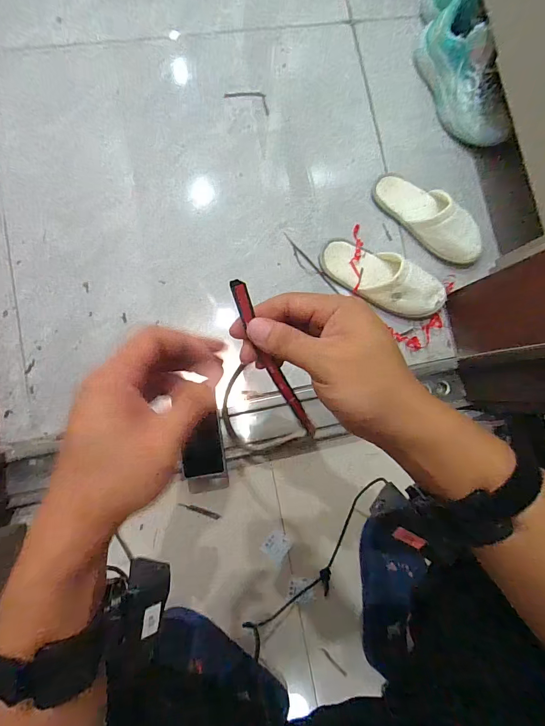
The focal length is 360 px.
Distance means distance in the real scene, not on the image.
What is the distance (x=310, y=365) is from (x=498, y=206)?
0.799m

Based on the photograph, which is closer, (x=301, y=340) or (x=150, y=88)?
(x=301, y=340)

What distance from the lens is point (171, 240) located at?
0.736 metres

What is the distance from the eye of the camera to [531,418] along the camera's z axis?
0.736 m

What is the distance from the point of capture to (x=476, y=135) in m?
0.771

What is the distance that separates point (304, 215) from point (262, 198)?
99 mm

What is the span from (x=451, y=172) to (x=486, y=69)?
0.188 m

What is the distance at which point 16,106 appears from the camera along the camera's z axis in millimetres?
736

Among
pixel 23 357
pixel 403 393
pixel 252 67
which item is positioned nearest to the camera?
pixel 403 393

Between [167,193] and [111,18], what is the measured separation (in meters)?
0.404

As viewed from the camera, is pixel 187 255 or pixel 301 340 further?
pixel 187 255

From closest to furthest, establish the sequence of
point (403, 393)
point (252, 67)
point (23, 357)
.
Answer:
point (403, 393) → point (23, 357) → point (252, 67)

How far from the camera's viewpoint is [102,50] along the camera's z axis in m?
0.753

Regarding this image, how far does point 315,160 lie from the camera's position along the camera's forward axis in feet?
2.558

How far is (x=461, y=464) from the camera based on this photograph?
9.87 inches

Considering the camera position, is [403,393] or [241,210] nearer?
[403,393]

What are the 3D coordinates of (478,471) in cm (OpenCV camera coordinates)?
(14.1, 7.4, 24.7)

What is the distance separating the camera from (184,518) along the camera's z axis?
28.13 inches

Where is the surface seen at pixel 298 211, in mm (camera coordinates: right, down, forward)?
(56, -329, 767)

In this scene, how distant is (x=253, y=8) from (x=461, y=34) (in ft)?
1.531

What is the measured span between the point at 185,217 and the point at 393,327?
50.0cm

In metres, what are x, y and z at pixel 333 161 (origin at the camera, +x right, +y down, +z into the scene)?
(0.135, -0.450, 0.785)

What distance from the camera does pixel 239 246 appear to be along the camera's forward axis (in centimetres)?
75.0
